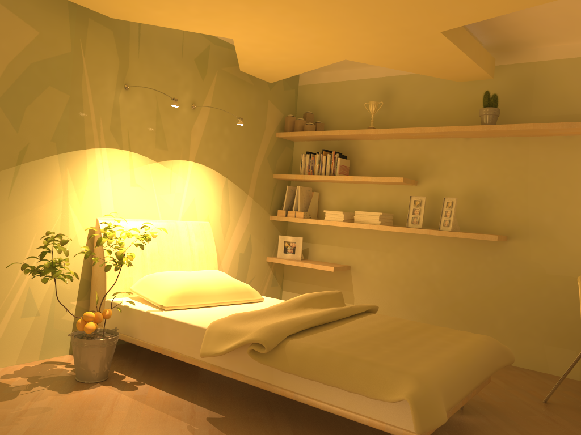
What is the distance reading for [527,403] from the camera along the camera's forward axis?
2998 mm

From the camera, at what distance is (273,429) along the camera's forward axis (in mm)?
2377

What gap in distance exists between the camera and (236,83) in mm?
4317

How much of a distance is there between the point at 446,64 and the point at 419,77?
0.76 meters

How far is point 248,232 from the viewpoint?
4.59m

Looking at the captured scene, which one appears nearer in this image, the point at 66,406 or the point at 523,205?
the point at 66,406

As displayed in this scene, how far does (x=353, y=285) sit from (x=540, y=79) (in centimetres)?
227

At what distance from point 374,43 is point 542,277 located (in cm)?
209

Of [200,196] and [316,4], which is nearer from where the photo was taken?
[316,4]

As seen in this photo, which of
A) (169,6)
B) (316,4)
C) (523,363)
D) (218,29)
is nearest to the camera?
(316,4)

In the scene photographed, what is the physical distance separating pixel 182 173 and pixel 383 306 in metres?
2.07

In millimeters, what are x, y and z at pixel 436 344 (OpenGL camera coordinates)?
(730, -636, -2524)

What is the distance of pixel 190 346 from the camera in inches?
107

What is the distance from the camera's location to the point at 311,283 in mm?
4880

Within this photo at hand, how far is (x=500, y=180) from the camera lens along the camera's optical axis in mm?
3894

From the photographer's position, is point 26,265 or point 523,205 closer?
point 26,265

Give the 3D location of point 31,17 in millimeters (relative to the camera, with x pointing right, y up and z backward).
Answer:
(-1493, 1153, -2900)

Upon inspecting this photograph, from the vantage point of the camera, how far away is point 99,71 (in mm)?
3267

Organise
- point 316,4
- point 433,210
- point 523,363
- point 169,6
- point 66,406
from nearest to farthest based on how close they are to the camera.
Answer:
point 66,406 < point 316,4 < point 169,6 < point 523,363 < point 433,210

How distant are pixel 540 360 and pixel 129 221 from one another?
3124 millimetres

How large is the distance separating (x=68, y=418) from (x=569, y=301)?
329cm

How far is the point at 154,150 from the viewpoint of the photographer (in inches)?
144

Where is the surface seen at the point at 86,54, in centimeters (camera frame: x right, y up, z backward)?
(-129, 103, -319)
